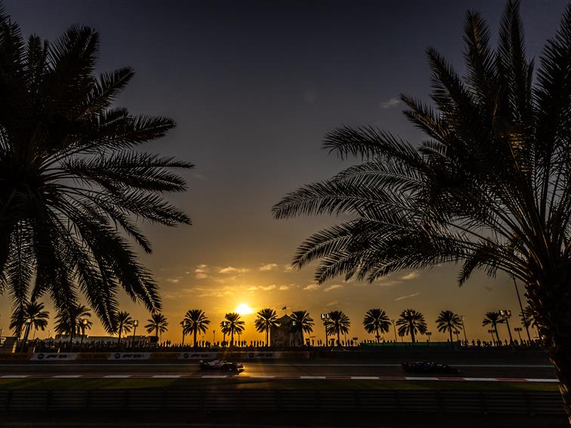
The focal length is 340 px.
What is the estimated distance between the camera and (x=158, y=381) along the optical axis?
25.0 metres

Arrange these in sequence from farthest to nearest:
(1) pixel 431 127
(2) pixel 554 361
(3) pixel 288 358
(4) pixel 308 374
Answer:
(3) pixel 288 358
(4) pixel 308 374
(1) pixel 431 127
(2) pixel 554 361

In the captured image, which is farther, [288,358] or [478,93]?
[288,358]

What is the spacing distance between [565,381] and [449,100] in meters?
6.50

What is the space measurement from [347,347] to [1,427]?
55.6 metres

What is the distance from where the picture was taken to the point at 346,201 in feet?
30.7

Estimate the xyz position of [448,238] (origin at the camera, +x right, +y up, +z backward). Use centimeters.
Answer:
(421, -65, -882)

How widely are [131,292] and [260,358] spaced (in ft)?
115

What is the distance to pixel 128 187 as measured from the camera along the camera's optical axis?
37.4 ft

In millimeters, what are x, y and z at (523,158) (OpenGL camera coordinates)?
(5113, 1203, -7337)

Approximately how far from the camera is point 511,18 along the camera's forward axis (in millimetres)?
7759

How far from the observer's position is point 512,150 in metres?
7.34

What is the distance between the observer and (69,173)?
9.65m

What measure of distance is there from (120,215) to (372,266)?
27.2 ft

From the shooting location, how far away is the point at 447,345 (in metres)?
60.1

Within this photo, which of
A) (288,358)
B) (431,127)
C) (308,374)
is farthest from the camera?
(288,358)

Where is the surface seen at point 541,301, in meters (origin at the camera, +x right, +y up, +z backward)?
(5.45, -1.86, -7.25)

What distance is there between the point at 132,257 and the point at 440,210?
8176 millimetres

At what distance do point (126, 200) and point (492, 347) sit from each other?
68022 mm

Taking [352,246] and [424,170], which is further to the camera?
[352,246]

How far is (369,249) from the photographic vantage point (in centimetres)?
999

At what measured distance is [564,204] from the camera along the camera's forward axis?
7.41 m

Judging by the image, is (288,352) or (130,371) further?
(288,352)
